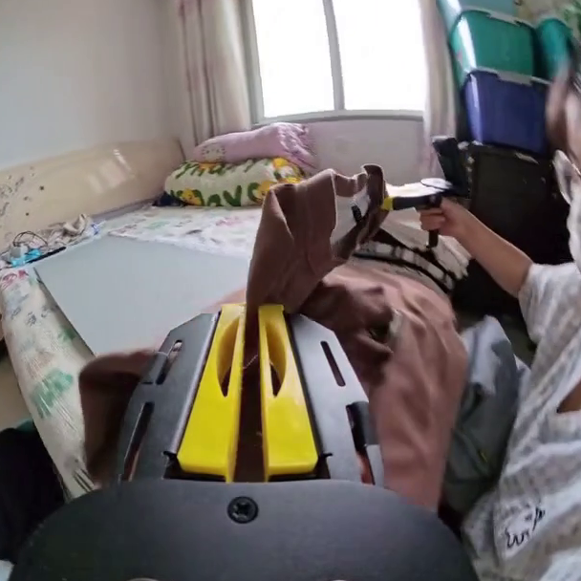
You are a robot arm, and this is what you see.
- Based on this photo, what's the distance between point <35, 229> and point <339, 80>?
a) 3.0 m
b) 12.5 m
c) 6.1 m
- a
- Estimate the real-world distance between point <90, 258> and point <244, 106>.
a) 4.2 m
b) 8.2 m
c) 16.3 m
d) 2.1 m
- d
- Work out how far point <35, 229> is from the camera's viewpoint.
a) 2.8 m
b) 1.5 m
- b
- Point <339, 80> — depth?
a) 4.1 m
b) 8.6 m
c) 2.0 m
d) 17.9 m
- c
- Estimate depth: point <55, 102>.
a) 1.4 m
b) 2.7 m
- a
